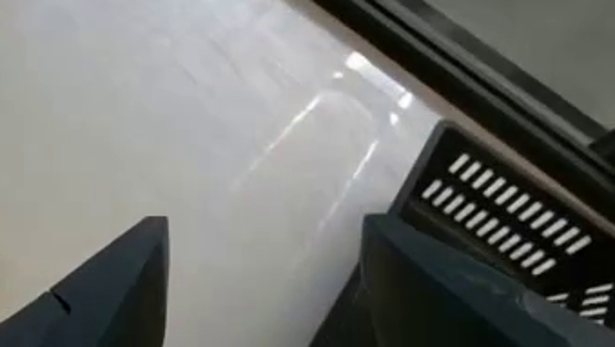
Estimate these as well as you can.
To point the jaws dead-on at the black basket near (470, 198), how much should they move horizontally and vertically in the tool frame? right 11.7 cm and down 7.6 cm
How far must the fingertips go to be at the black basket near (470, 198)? 22.9 cm
